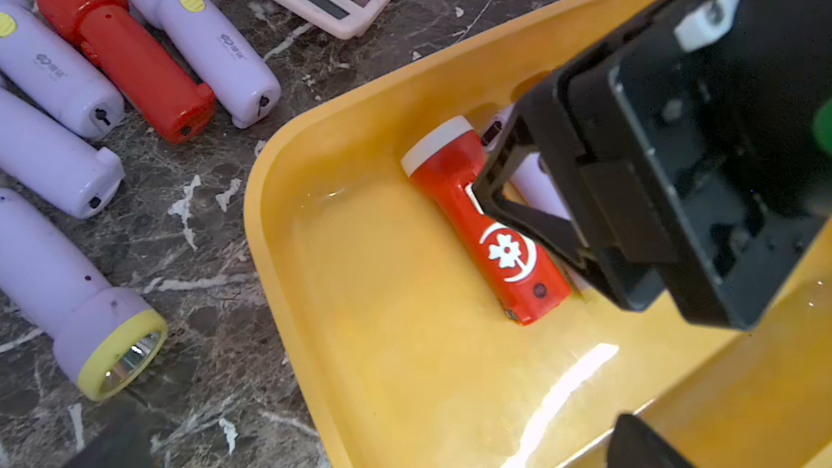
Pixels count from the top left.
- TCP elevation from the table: 190 mm
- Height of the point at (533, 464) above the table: 0 mm
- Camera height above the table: 296 mm
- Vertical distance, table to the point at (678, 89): 207 mm
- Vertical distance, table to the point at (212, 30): 39 mm
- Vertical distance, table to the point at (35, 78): 36 mm
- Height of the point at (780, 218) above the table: 195 mm
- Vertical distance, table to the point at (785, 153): 211 mm
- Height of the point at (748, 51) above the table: 216 mm
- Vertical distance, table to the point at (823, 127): 220 mm
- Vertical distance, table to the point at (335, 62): 0 mm
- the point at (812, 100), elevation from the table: 221 mm
